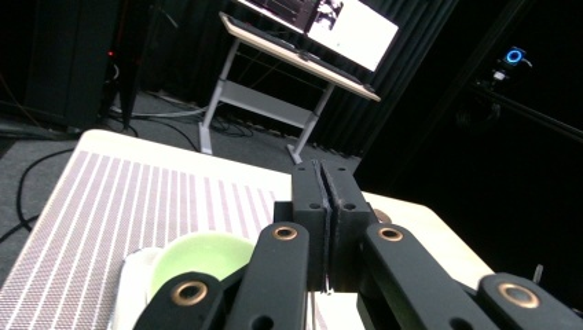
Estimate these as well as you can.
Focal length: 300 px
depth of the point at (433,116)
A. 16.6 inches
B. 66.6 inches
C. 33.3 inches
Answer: B.
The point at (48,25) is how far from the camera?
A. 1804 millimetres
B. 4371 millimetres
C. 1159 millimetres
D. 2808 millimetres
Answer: C.
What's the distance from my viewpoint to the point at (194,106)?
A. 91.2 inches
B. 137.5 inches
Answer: A.
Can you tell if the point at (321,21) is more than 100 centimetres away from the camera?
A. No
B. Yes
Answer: B.
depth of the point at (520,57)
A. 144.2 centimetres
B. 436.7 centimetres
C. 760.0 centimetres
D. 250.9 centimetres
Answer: A.
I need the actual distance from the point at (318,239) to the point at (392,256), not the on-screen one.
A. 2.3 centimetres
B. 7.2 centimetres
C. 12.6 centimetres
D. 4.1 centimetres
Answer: A.
